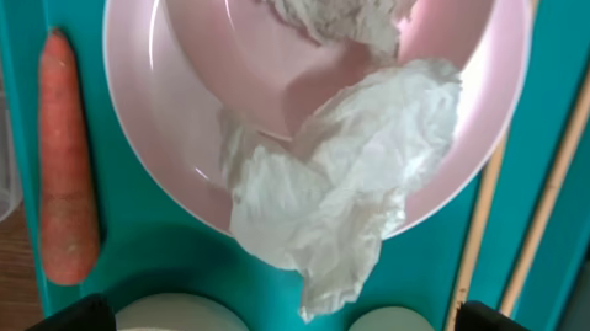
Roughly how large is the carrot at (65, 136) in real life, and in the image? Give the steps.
True size ≈ 12.6 cm
Edges: (61, 33), (71, 284)
Size in the image = √((71 − 61)² + (284 − 33)²) = 251 px
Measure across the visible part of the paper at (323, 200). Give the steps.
True size ≈ 8.4 cm
Edges: (231, 226), (435, 170)
Size in the image = √((435 − 231)² + (226 − 170)²) = 212 px
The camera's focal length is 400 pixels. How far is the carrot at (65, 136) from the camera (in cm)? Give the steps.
Distance = focal length × true size / size in the image = 400 × 12.6 / 251 = 20.1 cm
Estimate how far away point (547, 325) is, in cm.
23.9
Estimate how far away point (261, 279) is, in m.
0.242
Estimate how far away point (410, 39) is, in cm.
17.9
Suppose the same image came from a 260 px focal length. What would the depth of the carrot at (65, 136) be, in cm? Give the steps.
Distance = focal length × true size / size in the image = 260 × 12.6 / 251 = 13.1 cm
